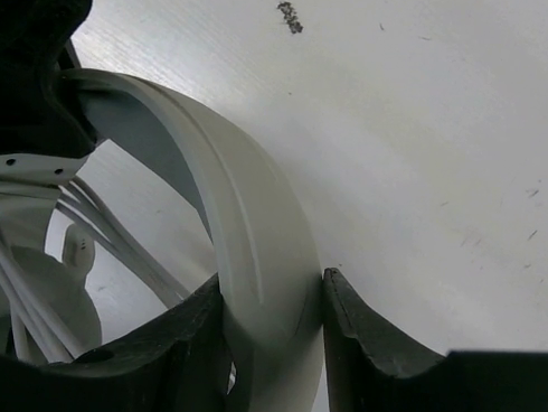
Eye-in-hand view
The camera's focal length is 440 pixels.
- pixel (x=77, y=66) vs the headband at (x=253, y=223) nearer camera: The headband at (x=253, y=223).
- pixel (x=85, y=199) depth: 8.9 in.
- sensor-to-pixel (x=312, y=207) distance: 14.7 in.
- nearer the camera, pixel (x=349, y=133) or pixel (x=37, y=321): Pixel (x=37, y=321).
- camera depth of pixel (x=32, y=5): 3.7 in.
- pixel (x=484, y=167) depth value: 14.8 in.
